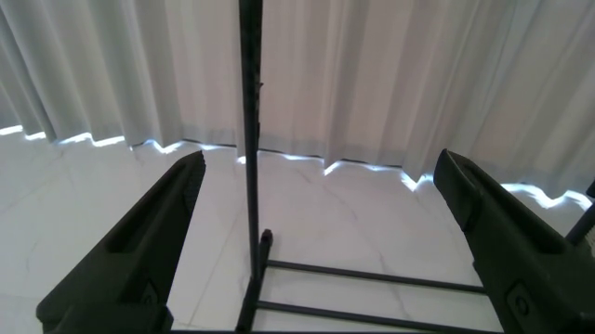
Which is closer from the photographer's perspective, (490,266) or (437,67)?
(490,266)

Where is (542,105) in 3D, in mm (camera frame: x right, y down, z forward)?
(957, -246, 1174)

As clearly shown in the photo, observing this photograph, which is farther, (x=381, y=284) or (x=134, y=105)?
(x=134, y=105)

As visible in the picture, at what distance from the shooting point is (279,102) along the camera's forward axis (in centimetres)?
133.9

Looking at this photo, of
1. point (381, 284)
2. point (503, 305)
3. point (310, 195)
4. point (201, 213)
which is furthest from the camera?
point (310, 195)

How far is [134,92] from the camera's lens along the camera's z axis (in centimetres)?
134.0

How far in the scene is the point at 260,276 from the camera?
34.49 inches

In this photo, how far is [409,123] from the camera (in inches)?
52.04

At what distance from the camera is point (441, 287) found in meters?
0.91

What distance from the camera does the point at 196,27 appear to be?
1190 mm

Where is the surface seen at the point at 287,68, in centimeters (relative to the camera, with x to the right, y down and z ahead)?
(-3.9, -41.5, 124.7)

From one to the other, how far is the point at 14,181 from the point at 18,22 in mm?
625

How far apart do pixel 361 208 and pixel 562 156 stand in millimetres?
877

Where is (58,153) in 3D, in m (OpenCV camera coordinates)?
(-1.077, -0.066, 1.343)

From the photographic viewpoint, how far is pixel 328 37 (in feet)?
3.80

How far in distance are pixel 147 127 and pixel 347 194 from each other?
0.99 m

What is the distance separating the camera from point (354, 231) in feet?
3.58

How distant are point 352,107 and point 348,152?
0.23m

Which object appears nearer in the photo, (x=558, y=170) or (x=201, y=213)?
(x=201, y=213)

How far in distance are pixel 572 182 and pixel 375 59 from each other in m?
1.03

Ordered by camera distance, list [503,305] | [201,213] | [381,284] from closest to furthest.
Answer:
[503,305] < [381,284] < [201,213]

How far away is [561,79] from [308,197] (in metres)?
1.04

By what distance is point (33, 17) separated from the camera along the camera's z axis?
118.1 cm
